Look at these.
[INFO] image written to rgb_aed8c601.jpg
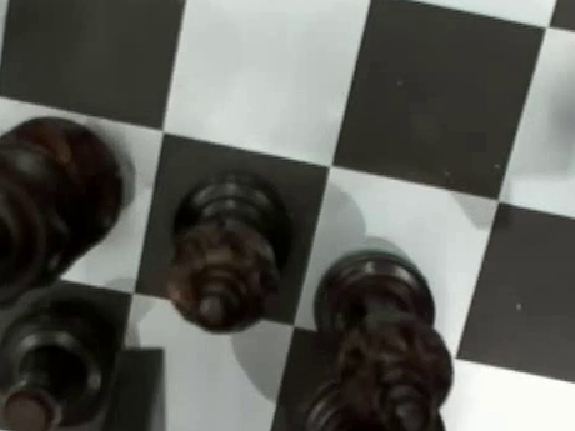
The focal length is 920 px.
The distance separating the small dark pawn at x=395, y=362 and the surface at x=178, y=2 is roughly 9.4 centimeters.
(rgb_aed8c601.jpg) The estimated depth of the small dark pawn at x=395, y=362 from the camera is 17.6 centimeters.
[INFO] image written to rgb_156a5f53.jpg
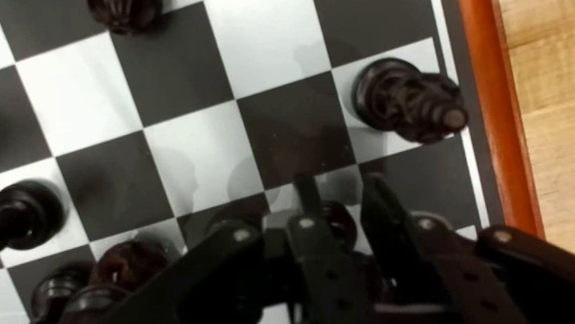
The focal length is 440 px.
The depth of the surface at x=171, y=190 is 18.2 centimeters.
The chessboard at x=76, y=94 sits 17.2 centimeters from the camera.
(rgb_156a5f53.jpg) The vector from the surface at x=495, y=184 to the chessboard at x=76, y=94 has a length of 17.3 centimeters.
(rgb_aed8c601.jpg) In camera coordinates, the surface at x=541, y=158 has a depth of 21.3 centimeters.
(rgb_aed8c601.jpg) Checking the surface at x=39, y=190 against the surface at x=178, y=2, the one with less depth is the surface at x=39, y=190.
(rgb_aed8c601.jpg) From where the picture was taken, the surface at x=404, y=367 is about 17.5 centimeters away.
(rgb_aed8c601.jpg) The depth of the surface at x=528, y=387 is 22.3 centimeters.
